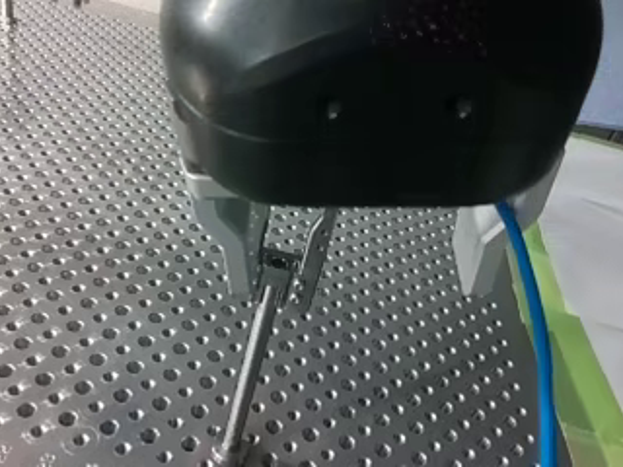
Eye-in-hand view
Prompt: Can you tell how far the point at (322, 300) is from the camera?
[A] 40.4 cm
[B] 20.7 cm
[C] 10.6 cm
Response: A

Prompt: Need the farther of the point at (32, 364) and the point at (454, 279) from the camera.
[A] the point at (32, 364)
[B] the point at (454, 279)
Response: B

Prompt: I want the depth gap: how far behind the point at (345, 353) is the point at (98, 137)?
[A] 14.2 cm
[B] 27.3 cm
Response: A

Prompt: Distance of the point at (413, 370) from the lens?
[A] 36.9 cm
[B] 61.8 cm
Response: A

